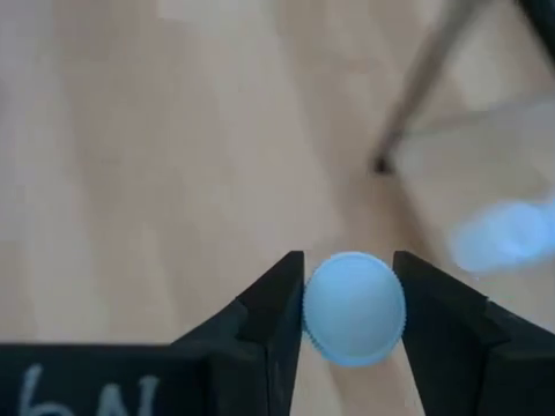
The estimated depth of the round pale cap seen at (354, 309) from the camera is 90 mm.
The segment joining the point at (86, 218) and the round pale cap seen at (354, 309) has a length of 265 mm.
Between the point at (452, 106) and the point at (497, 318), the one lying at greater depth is the point at (452, 106).
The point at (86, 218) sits 298 mm from the camera.
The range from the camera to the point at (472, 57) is 331 mm.
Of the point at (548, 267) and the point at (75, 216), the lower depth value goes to the point at (548, 267).
